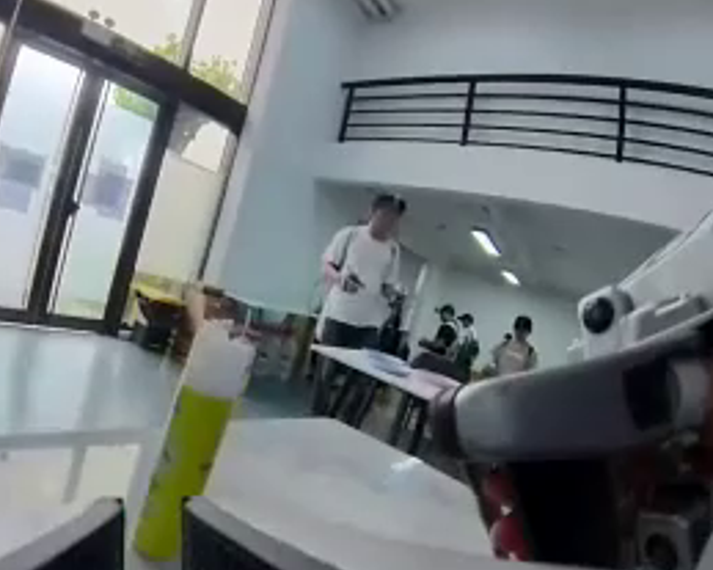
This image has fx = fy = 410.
direct distance the white cap at pixel (216, 359)–the spot at pixel (364, 513) - 1.5 feet
estimated depth of the white cap at pixel (216, 359) - 1.2 feet
closer one (the spot at pixel (174, 72), the spot at pixel (373, 70)) - the spot at pixel (174, 72)
point-to-point distance the spot at pixel (353, 174)–the spot at pixel (42, 331) - 12.5 feet
depth to the spot at pixel (353, 174) - 16.5 feet
depth reading for the spot at pixel (42, 331) - 9.1 feet
which nearer the spot at pixel (180, 42) or the spot at pixel (260, 48) - the spot at pixel (180, 42)
